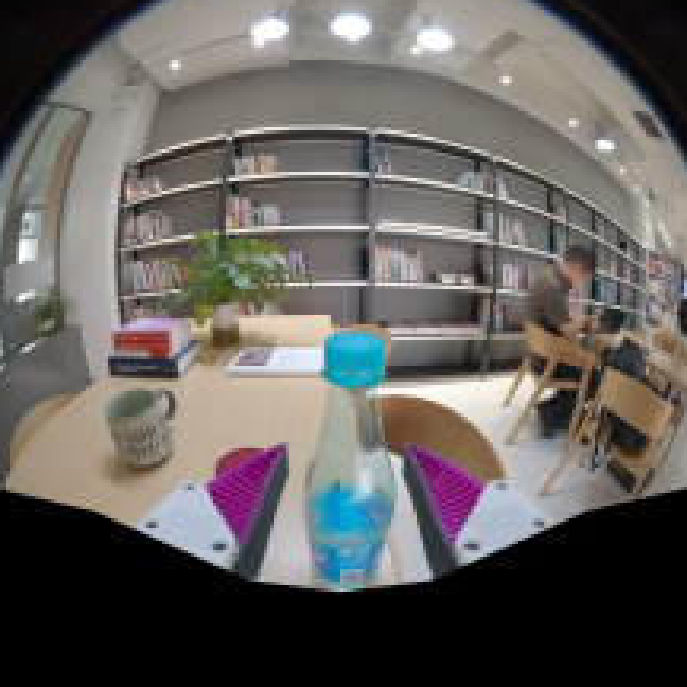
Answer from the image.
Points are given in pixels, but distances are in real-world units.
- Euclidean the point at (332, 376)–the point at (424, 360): 2.56 m
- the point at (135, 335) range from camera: 0.57 m
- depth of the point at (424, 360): 2.57 m
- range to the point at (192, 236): 1.79 m
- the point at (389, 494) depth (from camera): 0.15 m
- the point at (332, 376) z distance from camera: 0.13 m
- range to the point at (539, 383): 1.27 m
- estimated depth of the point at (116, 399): 0.31 m
